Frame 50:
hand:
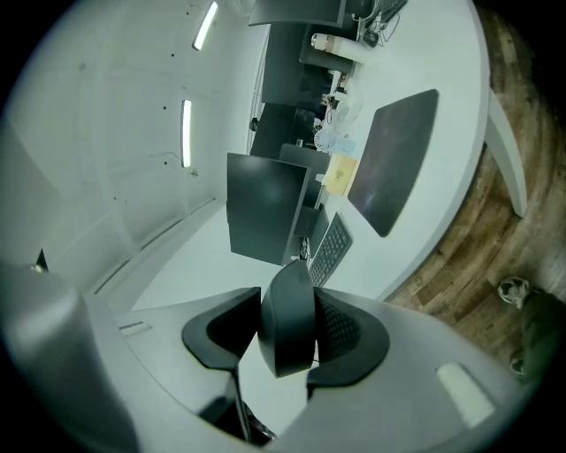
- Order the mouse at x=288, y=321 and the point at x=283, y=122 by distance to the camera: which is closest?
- the mouse at x=288, y=321
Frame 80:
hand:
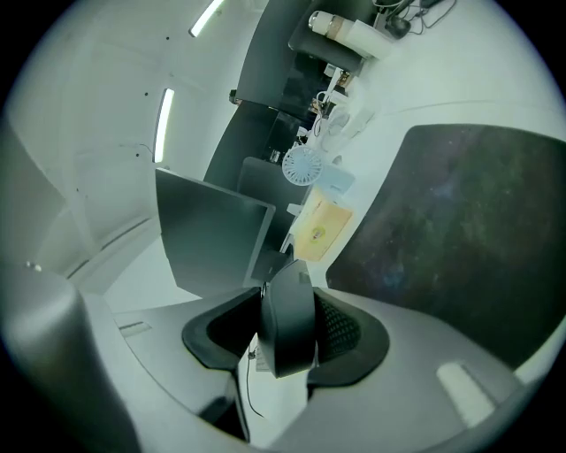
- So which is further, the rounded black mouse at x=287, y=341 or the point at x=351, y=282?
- the point at x=351, y=282
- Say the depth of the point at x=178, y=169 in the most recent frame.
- about 2.67 m
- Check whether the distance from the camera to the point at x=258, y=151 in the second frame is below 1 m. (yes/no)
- yes
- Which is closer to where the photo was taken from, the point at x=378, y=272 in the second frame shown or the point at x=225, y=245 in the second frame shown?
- the point at x=378, y=272 in the second frame shown
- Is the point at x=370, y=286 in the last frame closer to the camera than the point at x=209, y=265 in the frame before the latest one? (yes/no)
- yes
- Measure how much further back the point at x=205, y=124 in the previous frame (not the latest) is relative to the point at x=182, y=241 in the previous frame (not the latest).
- about 0.38 m
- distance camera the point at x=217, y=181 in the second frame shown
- about 0.58 m
